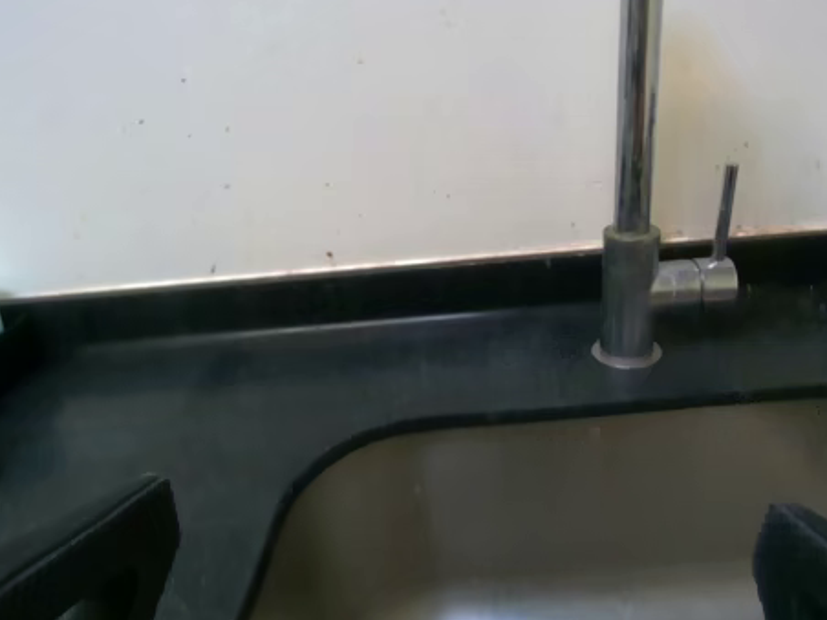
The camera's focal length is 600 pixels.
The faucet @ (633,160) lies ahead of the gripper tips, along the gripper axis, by 29 cm.
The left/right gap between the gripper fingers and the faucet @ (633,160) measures 10 cm right.
